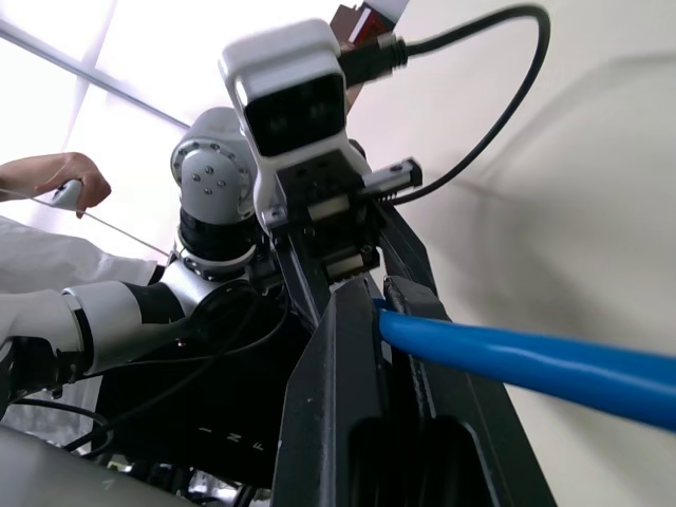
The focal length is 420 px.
Looking at this photo, is the surface at (x=551, y=391) farther from the camera than the surface at (x=482, y=207)?
Answer: No
the surface at (x=551, y=385) further than 9.1 cm from cam
Answer: No
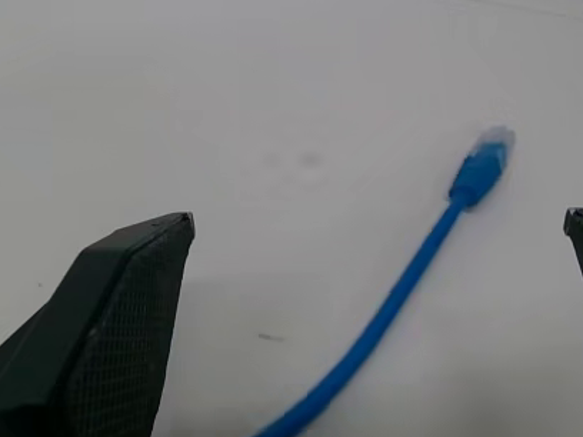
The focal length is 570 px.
Looking at this photo, is the surface at (x=430, y=14) farther from the camera than the surface at (x=96, y=320)?
Answer: Yes
the surface at (x=127, y=359) further than 3.5 cm from cam
Answer: Yes
